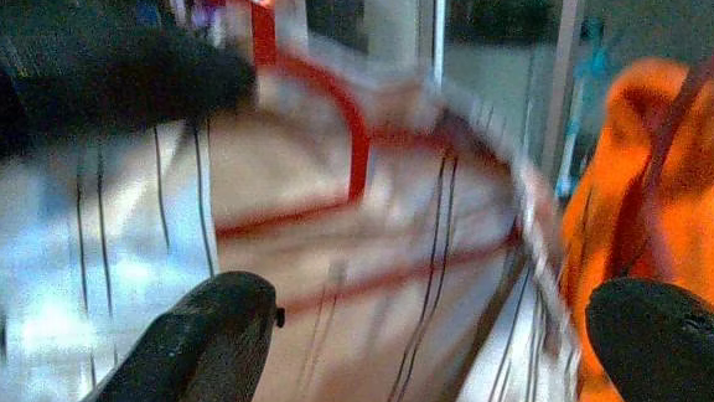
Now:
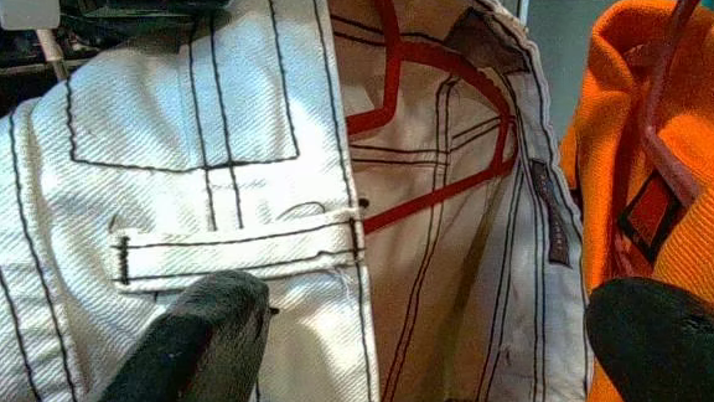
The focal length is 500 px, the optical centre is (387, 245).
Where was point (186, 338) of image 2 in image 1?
on the gripper
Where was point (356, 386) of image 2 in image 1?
out of view
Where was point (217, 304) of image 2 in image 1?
on the gripper
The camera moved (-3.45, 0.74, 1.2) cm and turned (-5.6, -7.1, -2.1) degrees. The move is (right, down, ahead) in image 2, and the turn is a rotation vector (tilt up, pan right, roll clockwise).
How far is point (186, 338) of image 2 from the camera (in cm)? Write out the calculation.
Same point in image 1: it moves with the camera, so can't triangulate
Estimated depth ≈ 7.1 cm
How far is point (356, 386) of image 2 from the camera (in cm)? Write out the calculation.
Same point in image 1: out of view, so can't triangulate
Estimated depth ≈ 13.2 cm
